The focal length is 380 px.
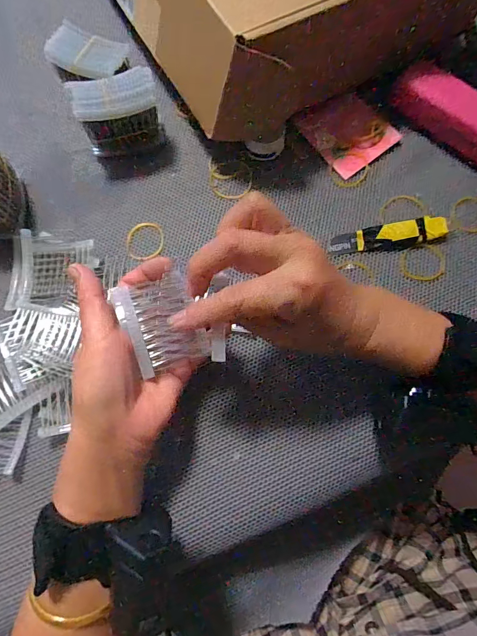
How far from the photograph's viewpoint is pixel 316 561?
0.346 meters

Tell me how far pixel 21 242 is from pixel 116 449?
204mm

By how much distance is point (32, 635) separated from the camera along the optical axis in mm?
233

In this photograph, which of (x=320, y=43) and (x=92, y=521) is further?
(x=320, y=43)

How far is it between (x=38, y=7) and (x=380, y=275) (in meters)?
0.454

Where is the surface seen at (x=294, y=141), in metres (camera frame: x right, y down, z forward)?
(0.052, -0.162, 0.350)

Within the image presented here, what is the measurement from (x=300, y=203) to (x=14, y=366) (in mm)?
275

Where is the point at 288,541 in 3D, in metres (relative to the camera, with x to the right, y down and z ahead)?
(0.046, 0.204, 0.346)

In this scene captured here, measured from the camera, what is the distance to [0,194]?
1.043 ft

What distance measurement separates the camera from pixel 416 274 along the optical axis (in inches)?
12.67

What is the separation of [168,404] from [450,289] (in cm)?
24.7

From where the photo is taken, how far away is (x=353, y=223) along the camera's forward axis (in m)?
0.334

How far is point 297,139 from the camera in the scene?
0.350m

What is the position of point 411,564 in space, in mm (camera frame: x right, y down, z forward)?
(177, 252, 384)

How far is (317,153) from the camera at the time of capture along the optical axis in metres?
0.352

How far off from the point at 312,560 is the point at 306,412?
0.491ft

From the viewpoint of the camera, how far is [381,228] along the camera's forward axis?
327 mm

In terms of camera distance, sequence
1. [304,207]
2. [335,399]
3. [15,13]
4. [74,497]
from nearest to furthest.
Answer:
1. [74,497]
2. [335,399]
3. [304,207]
4. [15,13]

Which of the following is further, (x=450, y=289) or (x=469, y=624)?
(x=450, y=289)

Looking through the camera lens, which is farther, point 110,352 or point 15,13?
point 15,13

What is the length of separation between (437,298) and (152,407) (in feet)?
0.795

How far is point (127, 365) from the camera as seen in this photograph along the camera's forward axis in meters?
0.235

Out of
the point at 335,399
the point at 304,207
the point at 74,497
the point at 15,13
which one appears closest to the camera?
the point at 74,497
